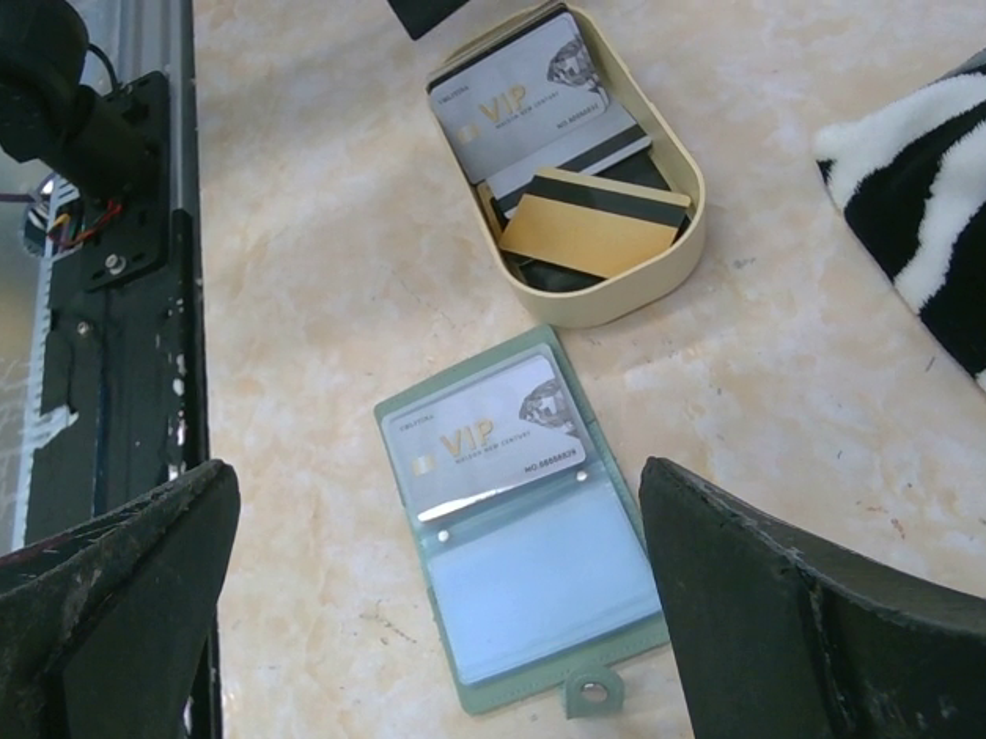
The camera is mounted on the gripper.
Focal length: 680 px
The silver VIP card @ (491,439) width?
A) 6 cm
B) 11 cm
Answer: A
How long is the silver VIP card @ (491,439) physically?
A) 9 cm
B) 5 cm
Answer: A
